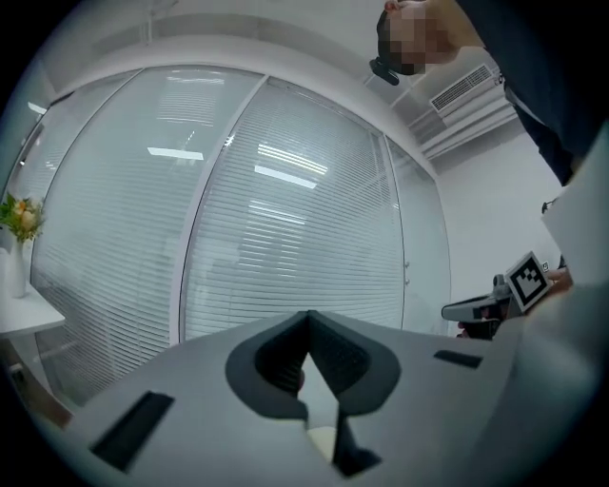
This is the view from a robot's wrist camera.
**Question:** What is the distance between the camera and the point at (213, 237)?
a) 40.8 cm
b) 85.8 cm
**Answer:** a

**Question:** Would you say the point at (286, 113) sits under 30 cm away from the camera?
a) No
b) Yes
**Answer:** a

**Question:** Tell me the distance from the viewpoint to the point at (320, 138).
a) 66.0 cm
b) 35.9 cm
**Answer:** a

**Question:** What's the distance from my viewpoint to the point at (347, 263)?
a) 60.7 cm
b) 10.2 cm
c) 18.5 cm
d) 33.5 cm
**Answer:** a

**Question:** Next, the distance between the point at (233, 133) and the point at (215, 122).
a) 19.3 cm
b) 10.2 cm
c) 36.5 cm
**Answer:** b

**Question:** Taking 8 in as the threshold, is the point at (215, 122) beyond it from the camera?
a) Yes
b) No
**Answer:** a

